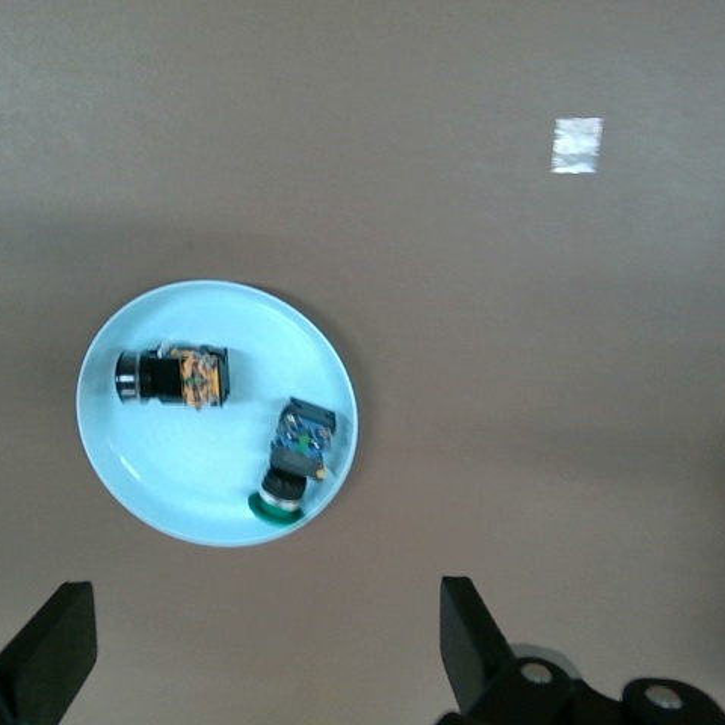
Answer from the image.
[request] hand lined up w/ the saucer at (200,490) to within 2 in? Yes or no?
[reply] No
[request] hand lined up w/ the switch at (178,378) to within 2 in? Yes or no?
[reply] No
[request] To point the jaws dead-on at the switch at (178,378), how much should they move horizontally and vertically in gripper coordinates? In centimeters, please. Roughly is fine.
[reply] The gripper should go 7 cm left and 4 cm up.
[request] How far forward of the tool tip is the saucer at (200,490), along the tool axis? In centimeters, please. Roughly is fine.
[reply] 25 cm in the pointing direction.
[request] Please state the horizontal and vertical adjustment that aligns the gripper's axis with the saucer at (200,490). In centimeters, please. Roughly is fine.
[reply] The in-plane displacement from the gripper axis to the saucer at (200,490) amounts to 7 cm left and 4 cm down.
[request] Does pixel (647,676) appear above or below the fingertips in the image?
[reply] In the image, pixel (647,676) is below the fingertips.
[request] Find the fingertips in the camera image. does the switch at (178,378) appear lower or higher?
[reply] In the camera image, the switch at (178,378) appears higher than the fingertips.
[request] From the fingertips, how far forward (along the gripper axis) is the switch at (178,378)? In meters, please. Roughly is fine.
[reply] 0.20 m forward.
